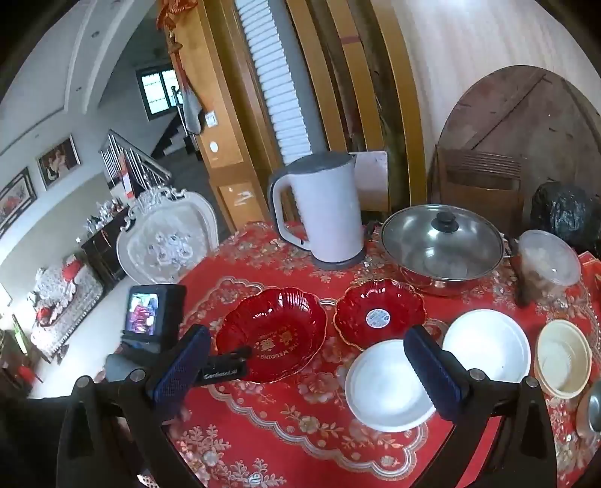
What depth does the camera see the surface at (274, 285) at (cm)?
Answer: about 53.1 centimetres
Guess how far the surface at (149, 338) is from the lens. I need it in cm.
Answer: about 16.2 centimetres
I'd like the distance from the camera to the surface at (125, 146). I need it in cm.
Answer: about 181.7 centimetres
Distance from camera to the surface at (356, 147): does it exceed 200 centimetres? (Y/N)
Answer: N
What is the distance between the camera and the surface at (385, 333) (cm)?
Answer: about 36.5 centimetres
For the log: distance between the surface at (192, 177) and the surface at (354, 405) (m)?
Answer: about 3.219 metres
